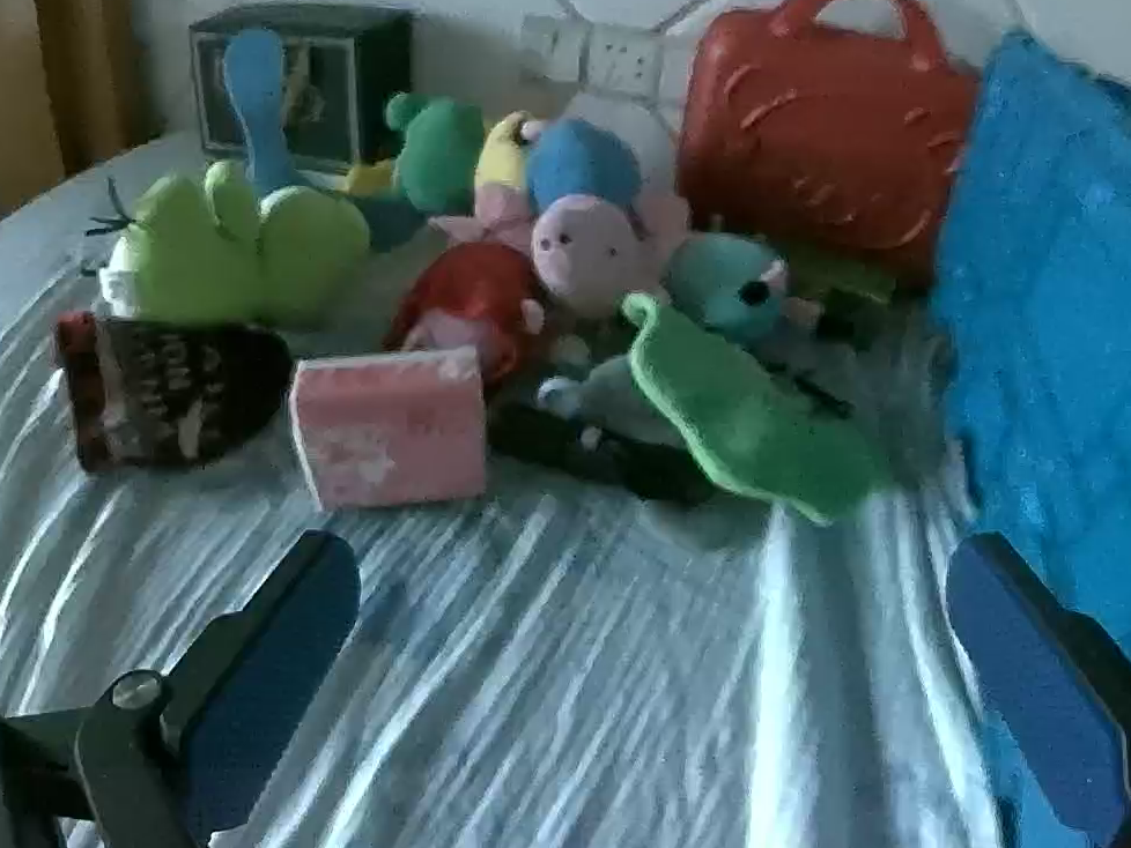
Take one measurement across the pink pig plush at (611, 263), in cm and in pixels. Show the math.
Real size ~ 8.1 cm
Opposite edges: (609, 202), (613, 314)
Size in the image = sqrt((613 - 609)**2 + (314 - 202)**2) = 112 px
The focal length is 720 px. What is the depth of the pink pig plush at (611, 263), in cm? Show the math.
Distance from the camera = focal length * real size / size in the image = 720 * 8.1 / 112 = 52.1 cm
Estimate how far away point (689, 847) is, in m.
0.271
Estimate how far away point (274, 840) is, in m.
0.227
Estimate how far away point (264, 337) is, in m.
0.469
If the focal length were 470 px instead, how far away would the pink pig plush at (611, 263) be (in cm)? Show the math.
Distance from the camera = focal length * real size / size in the image = 470 * 8.1 / 112 = 34.0 cm
